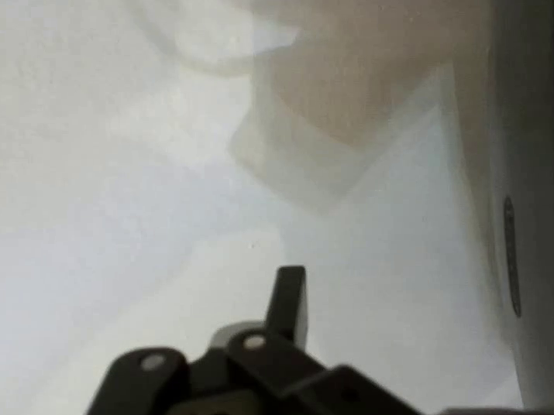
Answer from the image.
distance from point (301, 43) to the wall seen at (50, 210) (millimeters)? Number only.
152
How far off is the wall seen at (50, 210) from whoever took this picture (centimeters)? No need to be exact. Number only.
27
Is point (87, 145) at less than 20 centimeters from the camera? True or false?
false
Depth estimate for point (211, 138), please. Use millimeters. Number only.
298
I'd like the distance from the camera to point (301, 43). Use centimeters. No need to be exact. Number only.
32
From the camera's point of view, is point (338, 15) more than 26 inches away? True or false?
false
